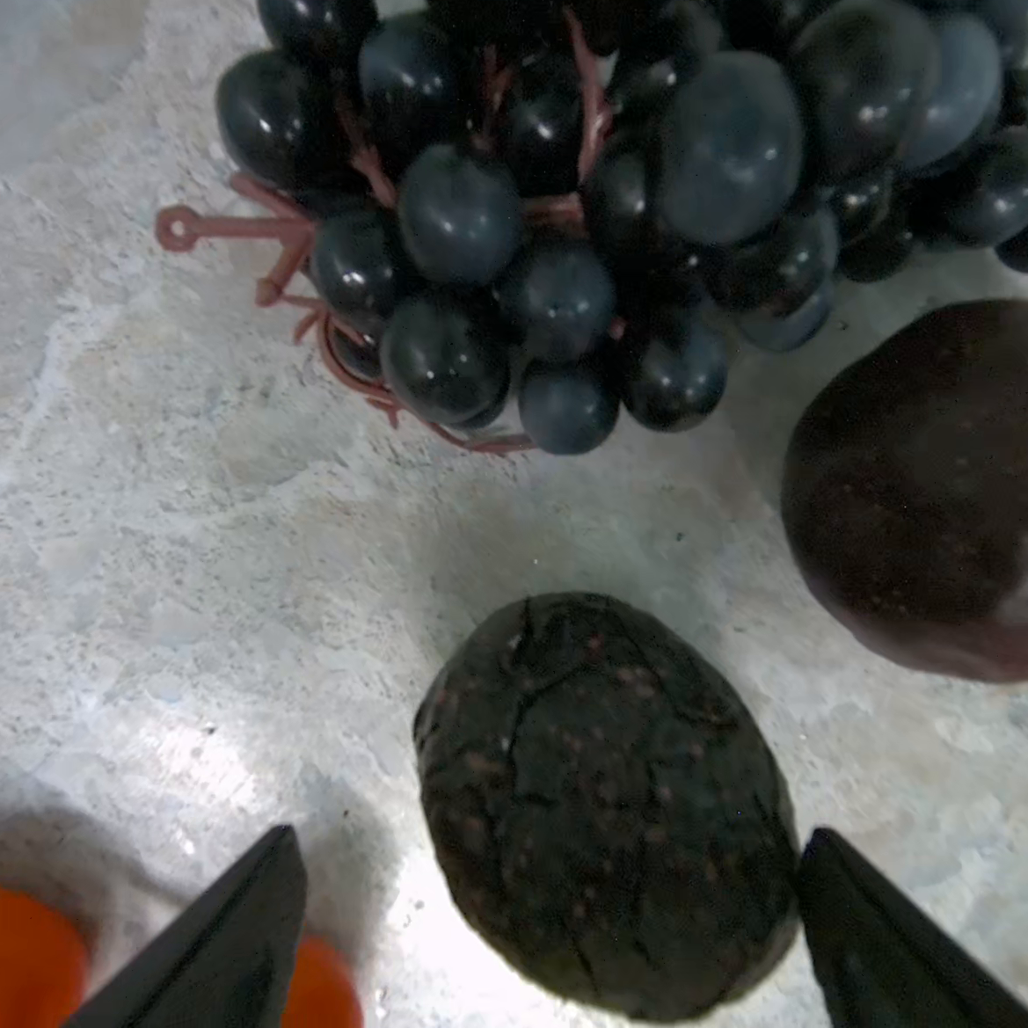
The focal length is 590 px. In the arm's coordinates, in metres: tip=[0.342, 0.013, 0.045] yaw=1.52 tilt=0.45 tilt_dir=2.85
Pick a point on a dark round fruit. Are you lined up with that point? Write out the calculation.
Dark round fruit: pixel (998, 494)
Spot straight below the gripper: (544, 858)
Error right in the image ≈ 0.061 m
Error up in the image ≈ 0.054 m
Image right, in the arm's axes = (cos(yaw), sin(yaw)) = (cos(1.52), sin(1.52)) = (0.051, 0.999)
Image up, in the arm's axes = (-sin(yaw), cos(yaw)) = (-0.999, 0.051)
Move = error right × image right + error up × image up = 0.061 × (0.051, 0.999) + 0.054 × (-0.999, 0.051) = (-0.051, 0.064) m
New position = tip + move = (0.342, 0.013) + (-0.051, 0.064) = (0.291, 0.077) m
Distance to move = √((-0.051)² + 0.064²) = 0.082 m
Lined up (within 0.02 m)? 0.082 ≥ 0.02, so no
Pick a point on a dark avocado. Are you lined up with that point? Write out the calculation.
Dark avocado: pixel (604, 805)
Spot straight below the gripper: (544, 858)
Error right in the image ≈ 0.006 m
Error up in the image ≈ 0.017 m
Image right, in the arm's axes = (cos(yaw), sin(yaw)) = (cos(1.52), sin(1.52)) = (0.051, 0.999)
Image up, in the arm's axes = (-sin(yaw), cos(yaw)) = (-0.999, 0.051)
Move = error right × image right + error up × image up = 0.006 × (0.051, 0.999) + 0.017 × (-0.999, 0.051) = (-0.017, 0.007) m
New position = tip + move = (0.342, 0.013) + (-0.017, 0.007) = (0.325, 0.020) m
Distance to move = √((-0.017)² + 0.007²) = 0.018 m
Lined up (within 0.02 m)? 0.018 < 0.02, so yes
